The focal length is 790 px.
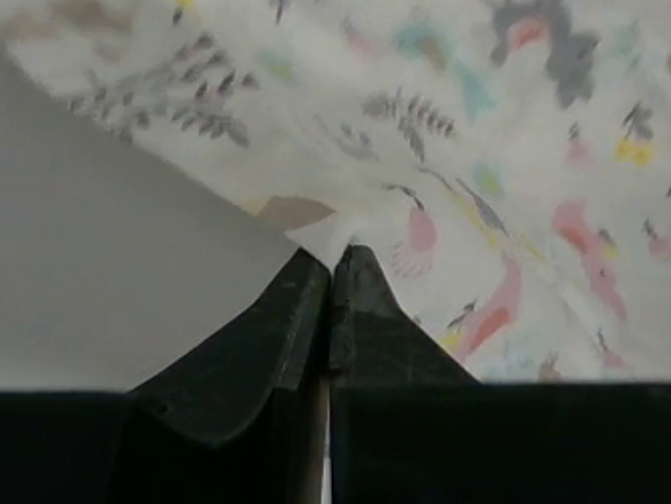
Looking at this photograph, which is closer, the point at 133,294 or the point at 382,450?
the point at 382,450

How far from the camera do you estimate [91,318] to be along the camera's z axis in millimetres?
389

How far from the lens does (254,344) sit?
0.311 feet

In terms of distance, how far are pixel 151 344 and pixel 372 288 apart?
11.74 inches

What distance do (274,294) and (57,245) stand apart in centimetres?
29.7

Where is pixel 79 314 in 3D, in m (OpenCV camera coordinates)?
(-0.123, 0.029, 0.388)

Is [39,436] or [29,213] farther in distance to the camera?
[29,213]

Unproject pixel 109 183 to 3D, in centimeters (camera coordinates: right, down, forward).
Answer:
(-11.2, -3.4, 39.1)

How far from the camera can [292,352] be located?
0.094 metres

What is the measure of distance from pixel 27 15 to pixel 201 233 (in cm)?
13.5

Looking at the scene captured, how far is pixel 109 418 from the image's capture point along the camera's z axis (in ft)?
0.119

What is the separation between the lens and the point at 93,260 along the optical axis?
15.31 inches

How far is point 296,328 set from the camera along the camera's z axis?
0.101 meters

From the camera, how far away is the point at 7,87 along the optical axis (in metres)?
0.377

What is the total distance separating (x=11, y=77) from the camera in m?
0.378

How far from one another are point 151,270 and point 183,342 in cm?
4.0

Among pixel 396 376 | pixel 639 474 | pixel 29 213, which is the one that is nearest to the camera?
pixel 639 474
